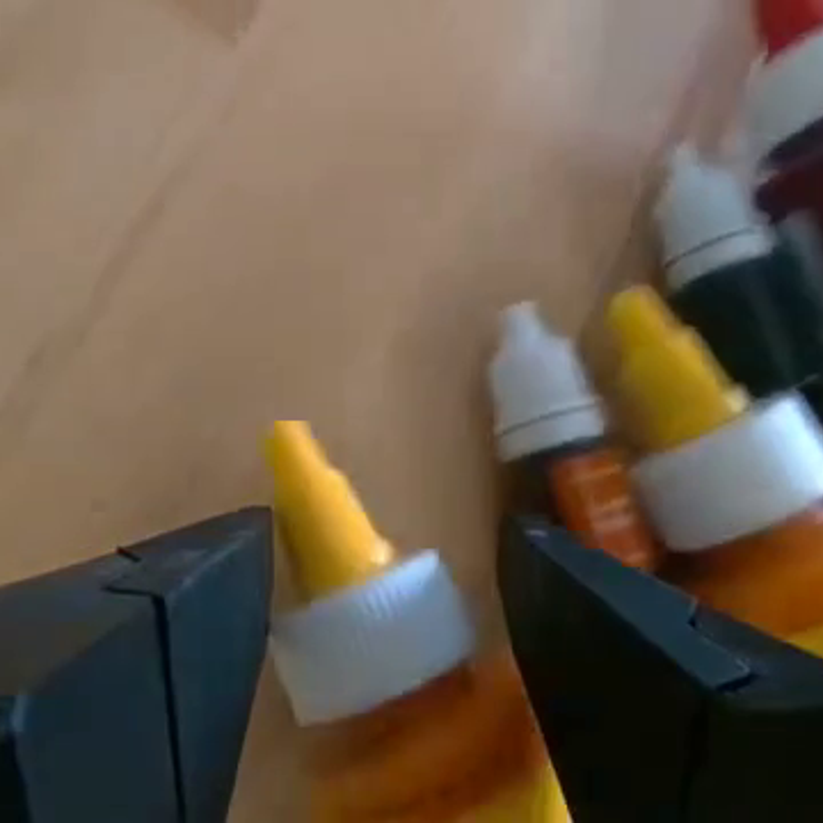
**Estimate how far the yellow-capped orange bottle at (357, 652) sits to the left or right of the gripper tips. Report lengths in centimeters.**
left 0.6 centimetres

